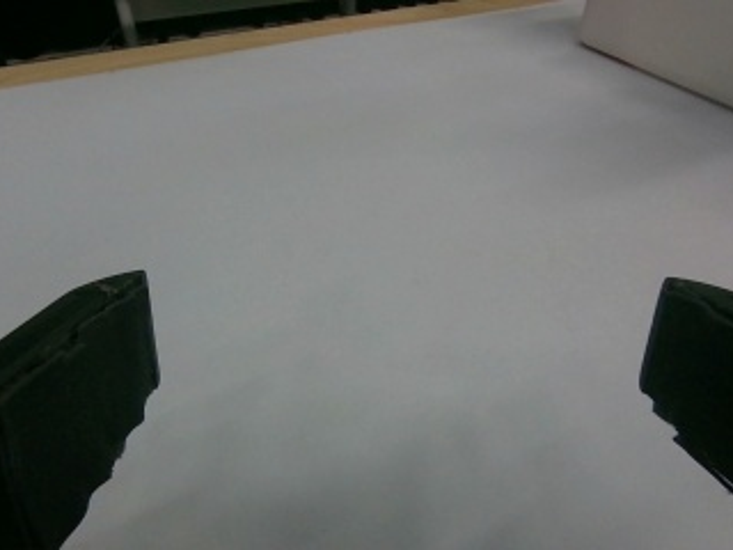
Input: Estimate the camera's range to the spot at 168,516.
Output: I'd say 14.3 cm.
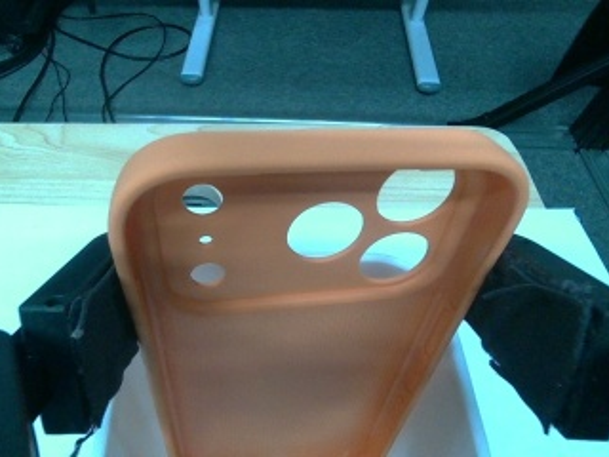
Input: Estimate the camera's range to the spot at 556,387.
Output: I'd say 7.3 cm.
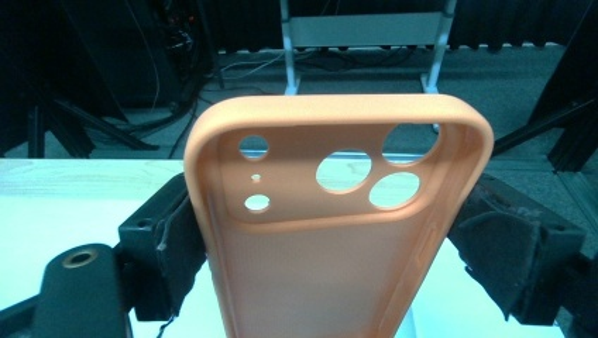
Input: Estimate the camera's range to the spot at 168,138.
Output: I'd say 153.2 cm.
